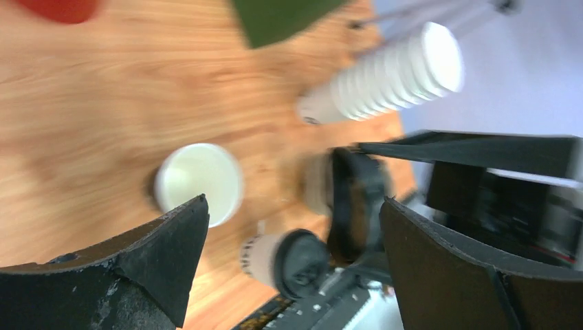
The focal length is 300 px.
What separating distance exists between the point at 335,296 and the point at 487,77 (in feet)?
2.003

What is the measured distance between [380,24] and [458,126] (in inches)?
13.87

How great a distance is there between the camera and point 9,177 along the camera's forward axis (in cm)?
28.8

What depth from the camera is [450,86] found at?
389 millimetres

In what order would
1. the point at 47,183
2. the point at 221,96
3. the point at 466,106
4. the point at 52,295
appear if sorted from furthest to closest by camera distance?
the point at 466,106, the point at 221,96, the point at 47,183, the point at 52,295

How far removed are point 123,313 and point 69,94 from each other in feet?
1.144

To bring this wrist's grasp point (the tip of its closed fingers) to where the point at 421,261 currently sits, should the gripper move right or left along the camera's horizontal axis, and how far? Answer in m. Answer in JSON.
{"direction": "right", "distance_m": 0.044}

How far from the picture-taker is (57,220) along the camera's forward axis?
0.308 meters

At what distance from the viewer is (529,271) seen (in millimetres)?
65

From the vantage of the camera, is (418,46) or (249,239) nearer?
(418,46)

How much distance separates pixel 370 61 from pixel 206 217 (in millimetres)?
367

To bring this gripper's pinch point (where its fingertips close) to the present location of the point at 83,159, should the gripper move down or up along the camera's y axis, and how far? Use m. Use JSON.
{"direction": "up", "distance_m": 0.027}

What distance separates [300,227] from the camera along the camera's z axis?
1.767 feet

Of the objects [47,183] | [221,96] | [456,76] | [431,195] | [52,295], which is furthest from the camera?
[221,96]

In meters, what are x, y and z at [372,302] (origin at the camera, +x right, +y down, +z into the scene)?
(0.169, 0.299, 0.659)

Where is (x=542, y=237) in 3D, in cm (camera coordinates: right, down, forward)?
(14.9, 4.2, 17.8)

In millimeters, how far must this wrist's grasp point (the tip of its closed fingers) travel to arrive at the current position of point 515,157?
129

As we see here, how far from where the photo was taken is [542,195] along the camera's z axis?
17.9cm

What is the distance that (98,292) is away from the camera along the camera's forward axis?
2.56 inches

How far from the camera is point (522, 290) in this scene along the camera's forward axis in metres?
0.057

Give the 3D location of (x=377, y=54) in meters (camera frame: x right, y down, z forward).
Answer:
(0.114, -0.161, 0.422)

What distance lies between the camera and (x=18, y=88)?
0.982ft

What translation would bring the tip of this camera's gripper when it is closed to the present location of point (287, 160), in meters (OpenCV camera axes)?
(-0.015, -0.031, 0.388)

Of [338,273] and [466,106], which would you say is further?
[466,106]

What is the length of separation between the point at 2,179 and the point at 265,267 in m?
0.285

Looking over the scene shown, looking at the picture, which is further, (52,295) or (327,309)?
(327,309)

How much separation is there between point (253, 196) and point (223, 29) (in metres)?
0.272
